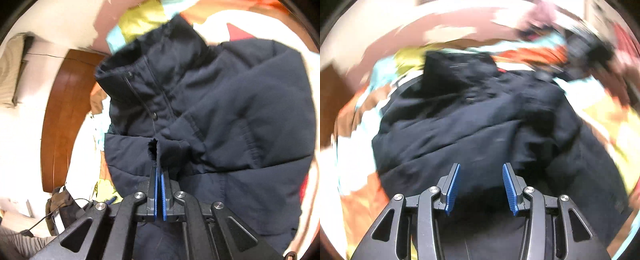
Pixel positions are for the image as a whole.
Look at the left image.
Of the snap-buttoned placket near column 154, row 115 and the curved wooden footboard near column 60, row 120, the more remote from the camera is the curved wooden footboard.
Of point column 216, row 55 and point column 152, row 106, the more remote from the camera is point column 152, row 106.
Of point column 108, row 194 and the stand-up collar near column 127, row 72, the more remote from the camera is point column 108, row 194.
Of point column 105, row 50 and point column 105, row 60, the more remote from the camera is point column 105, row 50.
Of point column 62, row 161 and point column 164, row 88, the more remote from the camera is point column 62, row 161.
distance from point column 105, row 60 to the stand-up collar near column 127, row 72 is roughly seven centimetres
